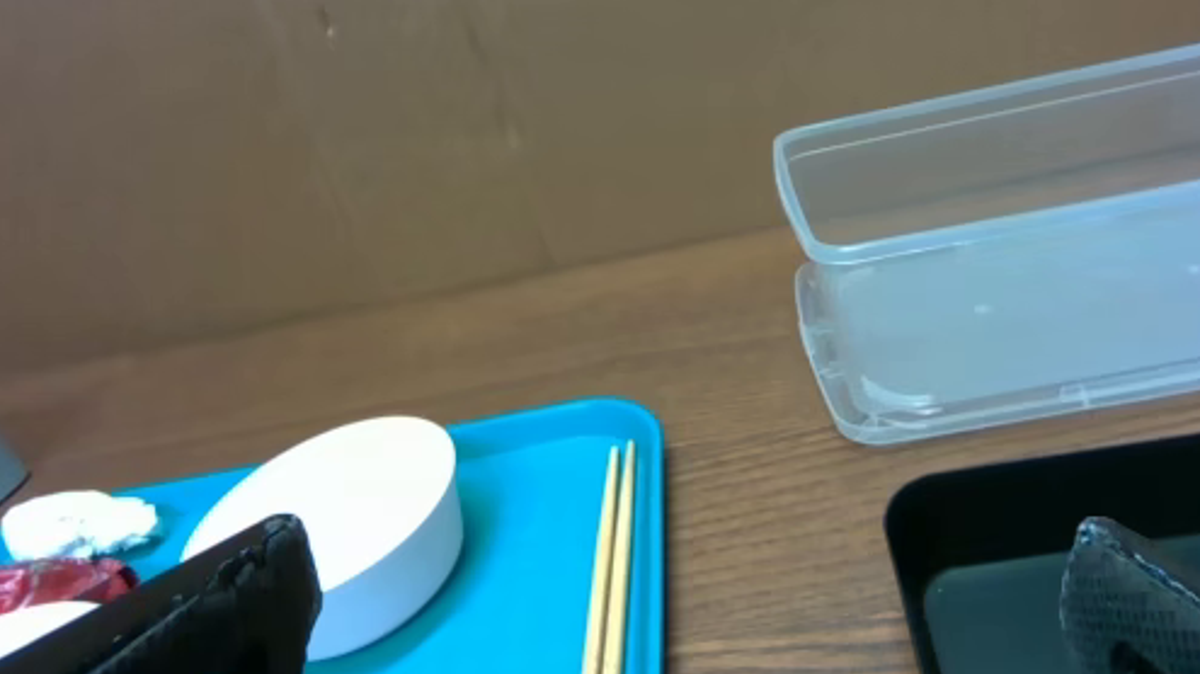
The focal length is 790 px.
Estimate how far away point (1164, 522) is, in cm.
29.4
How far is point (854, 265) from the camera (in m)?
0.34
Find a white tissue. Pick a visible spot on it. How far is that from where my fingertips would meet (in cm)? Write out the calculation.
Where the fingertips would meet: pixel (684, 559), depth ≈ 9.5 cm
White tissue: pixel (88, 524), depth ≈ 41.7 cm
Ahead = object depth - fingertip depth = 41.7 - 9.5 = 32.2 cm
Right of the fingertips ≈ -32.0 cm
Down from the fingertips ≈ 10.1 cm
Total distance = sqrt(ahead^2 + right^2 + down^2) = sqrt(32.2^2 + (-32.0)^2 + 10.1^2) = 46.5 cm
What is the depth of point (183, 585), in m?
0.07
